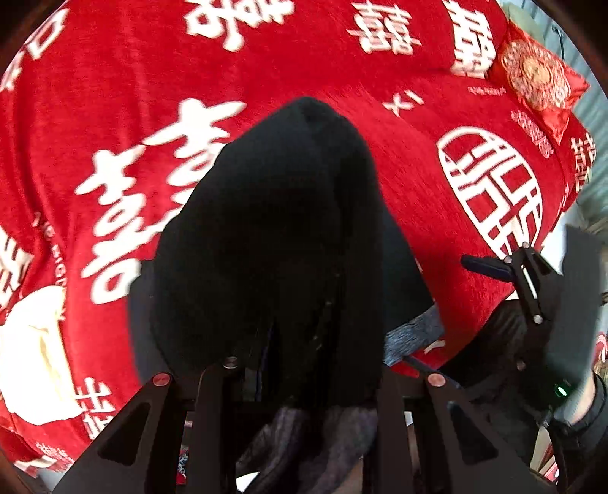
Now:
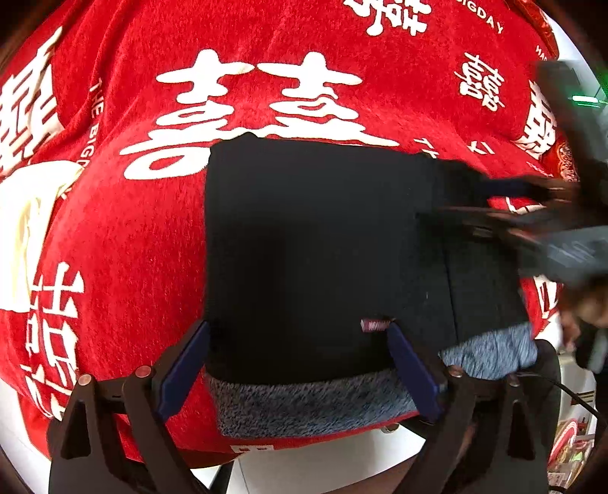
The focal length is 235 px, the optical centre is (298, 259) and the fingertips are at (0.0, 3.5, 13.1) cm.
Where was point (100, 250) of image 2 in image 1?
[105, 364]
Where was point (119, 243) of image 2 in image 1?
[114, 357]
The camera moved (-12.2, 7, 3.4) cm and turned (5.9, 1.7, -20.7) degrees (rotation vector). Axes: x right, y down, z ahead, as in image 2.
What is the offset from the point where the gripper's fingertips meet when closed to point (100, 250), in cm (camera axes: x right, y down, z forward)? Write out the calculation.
Match in image 1: (105, 364)
Lens distortion: too large to triangulate
Depth by eye ≈ 16.5 cm
Right of the camera ≈ -19.0 cm
Down from the camera ≈ -0.9 cm
From the fingertips = (right, down, depth) - fingertips = (-19.0, -0.9, 16.5) - (0.0, 3.5, 13.1) = (-19.0, -4.4, 3.4) cm
If I closed now, would that point be between the fingertips? no
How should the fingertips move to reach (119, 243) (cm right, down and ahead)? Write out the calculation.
Match in image 1: (114, 357)
Lens distortion: too large to triangulate
Depth by eye ≈ 16.9 cm
Right of the camera ≈ -16.5 cm
Down from the camera ≈ -1.4 cm
From the fingertips = (right, down, depth) - fingertips = (-16.5, -1.4, 16.9) - (0.0, 3.5, 13.1) = (-16.5, -4.9, 3.8) cm
If I closed now, would that point be between the fingertips? no
